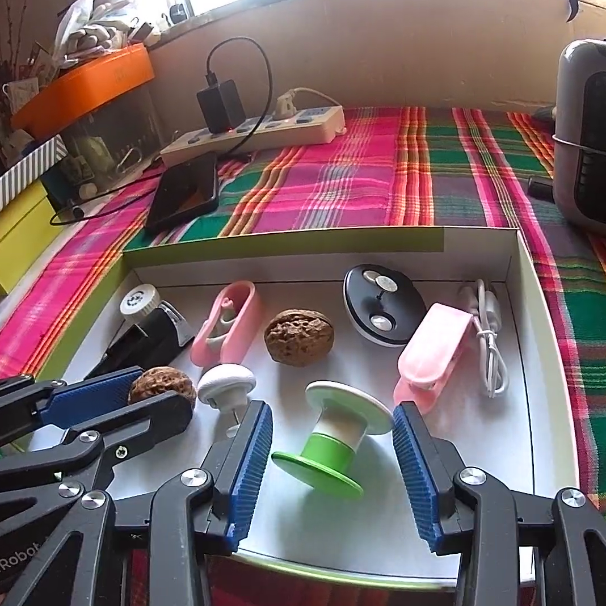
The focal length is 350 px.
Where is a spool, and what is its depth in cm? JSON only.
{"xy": [331, 441], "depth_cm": 10.8}
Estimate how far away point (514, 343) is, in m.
0.14
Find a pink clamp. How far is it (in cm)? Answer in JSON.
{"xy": [430, 360], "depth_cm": 12.2}
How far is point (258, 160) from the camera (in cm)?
34.5
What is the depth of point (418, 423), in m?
0.10
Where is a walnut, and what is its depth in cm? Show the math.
Location: (298, 335)
Edges: (263, 338), (334, 338)
Size in pixels = 334 - 263 = 71 px
Physical size: about 3.1 cm
Depth = focal length * physical size / size in pixels = 350 * 3.1 / 71 = 15.3 cm
